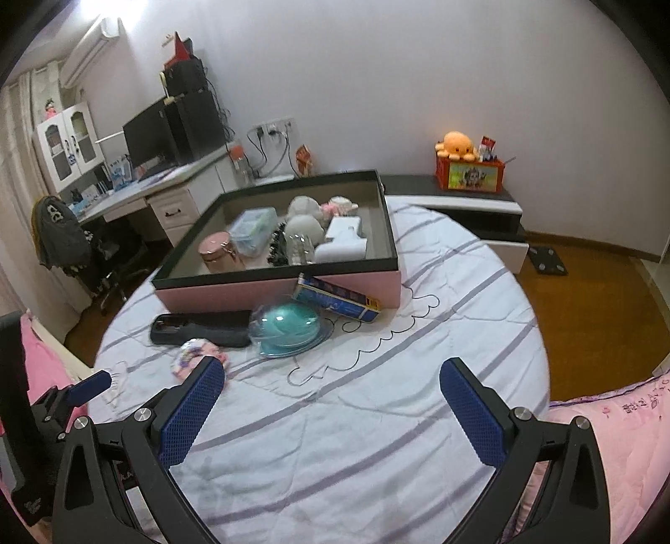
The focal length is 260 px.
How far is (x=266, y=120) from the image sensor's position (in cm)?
119.7

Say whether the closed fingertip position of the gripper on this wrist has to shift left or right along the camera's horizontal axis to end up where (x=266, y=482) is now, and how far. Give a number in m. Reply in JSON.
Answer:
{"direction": "left", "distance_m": 0.048}

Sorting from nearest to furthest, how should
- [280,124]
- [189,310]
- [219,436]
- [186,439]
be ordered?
[186,439] < [219,436] < [189,310] < [280,124]

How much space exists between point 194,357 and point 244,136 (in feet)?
4.830

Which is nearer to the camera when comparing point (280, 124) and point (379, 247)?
point (379, 247)

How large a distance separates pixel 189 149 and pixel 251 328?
49.77 inches

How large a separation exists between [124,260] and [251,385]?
6.503 feet

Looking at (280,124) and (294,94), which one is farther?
(280,124)

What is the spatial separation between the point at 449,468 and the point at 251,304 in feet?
0.772

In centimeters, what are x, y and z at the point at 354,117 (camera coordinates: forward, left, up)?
(112.5, -12.5, 87.4)

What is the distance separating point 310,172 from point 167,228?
829 mm

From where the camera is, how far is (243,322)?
9.99 inches

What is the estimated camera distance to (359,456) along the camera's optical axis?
0.153 metres

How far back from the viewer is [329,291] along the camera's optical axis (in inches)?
8.86

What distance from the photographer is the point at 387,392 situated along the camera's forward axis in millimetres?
187

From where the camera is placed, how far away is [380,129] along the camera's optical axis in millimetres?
1144

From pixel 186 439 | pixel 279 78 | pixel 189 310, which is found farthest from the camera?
pixel 279 78

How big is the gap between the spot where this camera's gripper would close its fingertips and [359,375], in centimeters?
8.5

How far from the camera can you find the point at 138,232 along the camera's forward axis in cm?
200.5

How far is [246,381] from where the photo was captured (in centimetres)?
21.4

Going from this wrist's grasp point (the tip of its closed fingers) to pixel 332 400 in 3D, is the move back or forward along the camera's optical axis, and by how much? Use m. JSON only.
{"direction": "forward", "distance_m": 0.061}

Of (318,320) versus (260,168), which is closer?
(318,320)

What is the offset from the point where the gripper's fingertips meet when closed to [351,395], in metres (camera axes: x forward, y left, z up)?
(0.062, -0.015, -0.049)

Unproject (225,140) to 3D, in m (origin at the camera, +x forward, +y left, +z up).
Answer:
(1.235, 0.608, 0.847)

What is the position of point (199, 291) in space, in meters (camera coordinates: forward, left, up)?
(0.256, 0.143, -0.005)

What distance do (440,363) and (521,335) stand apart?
9.1 cm

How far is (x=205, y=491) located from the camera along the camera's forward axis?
137 millimetres
